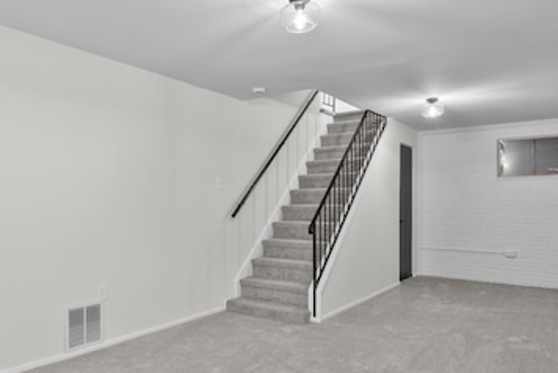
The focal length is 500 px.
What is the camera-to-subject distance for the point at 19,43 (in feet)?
10.7

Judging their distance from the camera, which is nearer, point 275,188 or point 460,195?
point 275,188

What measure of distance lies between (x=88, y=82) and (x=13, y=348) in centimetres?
206

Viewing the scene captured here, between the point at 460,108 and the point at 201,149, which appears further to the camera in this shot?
the point at 460,108

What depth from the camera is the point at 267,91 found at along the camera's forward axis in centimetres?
524

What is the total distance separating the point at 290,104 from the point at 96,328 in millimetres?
3992

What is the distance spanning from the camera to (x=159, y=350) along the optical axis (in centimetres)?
381

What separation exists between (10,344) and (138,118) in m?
2.12

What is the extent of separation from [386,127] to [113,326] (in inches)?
184

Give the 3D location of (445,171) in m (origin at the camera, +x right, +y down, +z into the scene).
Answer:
(2.54, -0.20, 8.30)

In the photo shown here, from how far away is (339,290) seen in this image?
5462mm

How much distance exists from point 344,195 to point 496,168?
9.04 ft

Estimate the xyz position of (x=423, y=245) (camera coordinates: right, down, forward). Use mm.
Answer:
(2282, 976, 8457)

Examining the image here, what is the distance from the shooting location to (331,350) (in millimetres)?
4032

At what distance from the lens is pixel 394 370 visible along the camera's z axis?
11.8 feet

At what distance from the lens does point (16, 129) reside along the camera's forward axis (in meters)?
3.21

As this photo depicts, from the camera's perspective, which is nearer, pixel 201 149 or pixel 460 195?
pixel 201 149

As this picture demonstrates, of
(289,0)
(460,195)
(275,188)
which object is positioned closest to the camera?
(289,0)

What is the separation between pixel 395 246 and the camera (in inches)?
290

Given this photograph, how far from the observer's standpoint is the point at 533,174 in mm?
7707

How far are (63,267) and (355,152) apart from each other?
448 cm

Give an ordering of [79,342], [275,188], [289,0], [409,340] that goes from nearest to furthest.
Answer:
1. [289,0]
2. [79,342]
3. [409,340]
4. [275,188]

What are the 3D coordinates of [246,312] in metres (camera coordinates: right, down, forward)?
(-0.35, 1.33, 5.16)
